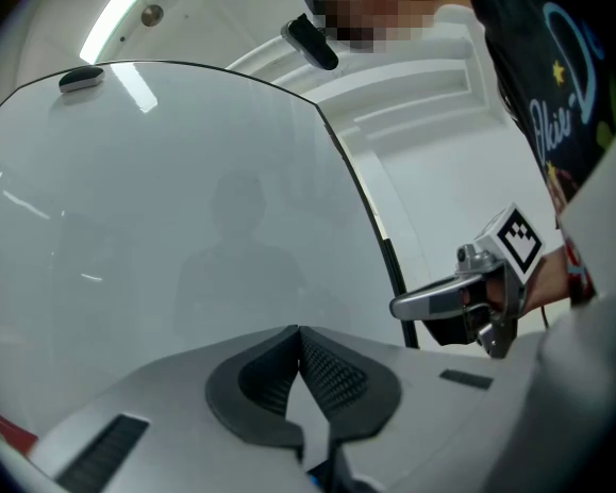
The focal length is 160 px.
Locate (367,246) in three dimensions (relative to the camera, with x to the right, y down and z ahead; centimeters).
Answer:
(11.8, 0.0, 30.8)

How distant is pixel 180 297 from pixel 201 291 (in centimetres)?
2.1

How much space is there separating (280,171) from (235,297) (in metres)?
0.206

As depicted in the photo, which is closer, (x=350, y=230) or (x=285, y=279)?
(x=285, y=279)

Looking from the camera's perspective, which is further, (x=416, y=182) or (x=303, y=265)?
(x=416, y=182)

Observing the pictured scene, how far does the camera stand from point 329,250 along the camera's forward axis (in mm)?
248

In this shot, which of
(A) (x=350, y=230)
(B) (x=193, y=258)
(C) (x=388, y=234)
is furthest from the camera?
(C) (x=388, y=234)

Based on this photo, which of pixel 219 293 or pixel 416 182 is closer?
pixel 219 293

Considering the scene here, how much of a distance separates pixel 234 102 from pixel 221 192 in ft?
0.867

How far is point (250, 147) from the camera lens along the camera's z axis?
236 millimetres

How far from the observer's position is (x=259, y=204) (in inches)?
8.14

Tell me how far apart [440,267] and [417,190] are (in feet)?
1.114

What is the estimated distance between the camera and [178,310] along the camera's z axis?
0.116 meters

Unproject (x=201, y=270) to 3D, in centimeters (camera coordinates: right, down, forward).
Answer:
(-10.7, 2.5, 14.1)

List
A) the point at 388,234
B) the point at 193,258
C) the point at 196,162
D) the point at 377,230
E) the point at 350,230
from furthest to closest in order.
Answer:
the point at 388,234, the point at 377,230, the point at 350,230, the point at 196,162, the point at 193,258

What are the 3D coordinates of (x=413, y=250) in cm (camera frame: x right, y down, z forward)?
(39.4, 1.6, 54.7)

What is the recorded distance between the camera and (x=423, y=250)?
0.556 m

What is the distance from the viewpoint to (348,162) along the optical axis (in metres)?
0.410

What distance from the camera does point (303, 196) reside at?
26.0 cm

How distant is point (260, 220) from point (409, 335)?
359 millimetres

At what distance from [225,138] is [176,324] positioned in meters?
0.268

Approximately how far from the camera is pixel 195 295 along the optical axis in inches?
5.13

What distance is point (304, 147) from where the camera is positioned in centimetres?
32.3
